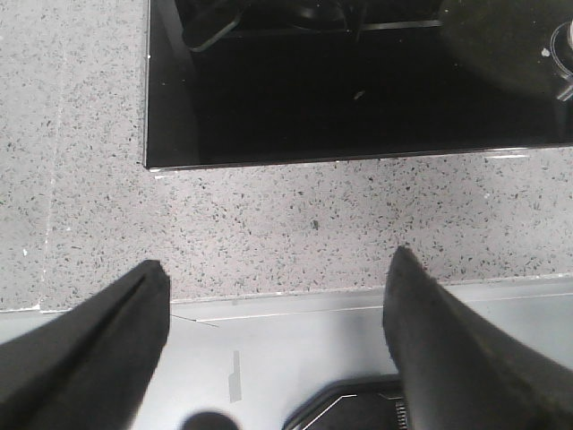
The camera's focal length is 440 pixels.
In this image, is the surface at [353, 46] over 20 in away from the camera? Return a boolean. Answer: false
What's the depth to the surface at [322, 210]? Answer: roughly 28.4 cm
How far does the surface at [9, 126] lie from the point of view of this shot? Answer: roughly 30.4 cm
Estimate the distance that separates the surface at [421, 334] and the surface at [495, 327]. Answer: roughly 1.8 cm
